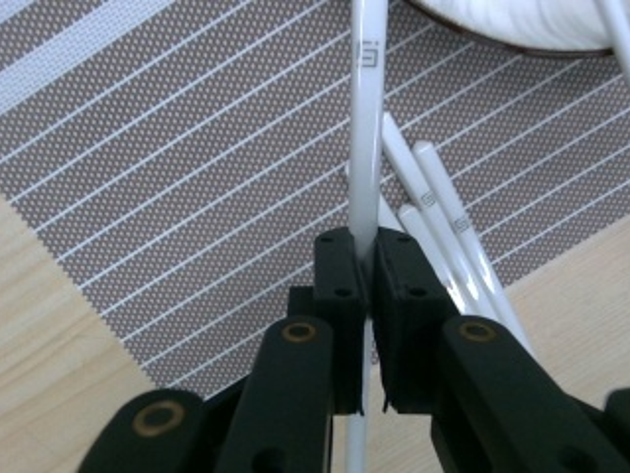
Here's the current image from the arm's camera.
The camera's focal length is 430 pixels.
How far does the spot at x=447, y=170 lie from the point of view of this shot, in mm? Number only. 158
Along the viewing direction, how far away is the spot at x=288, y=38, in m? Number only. 0.146
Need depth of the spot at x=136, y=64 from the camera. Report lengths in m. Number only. 0.146
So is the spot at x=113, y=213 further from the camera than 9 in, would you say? no
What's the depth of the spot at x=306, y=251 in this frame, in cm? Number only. 16.2
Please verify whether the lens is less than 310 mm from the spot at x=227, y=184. yes
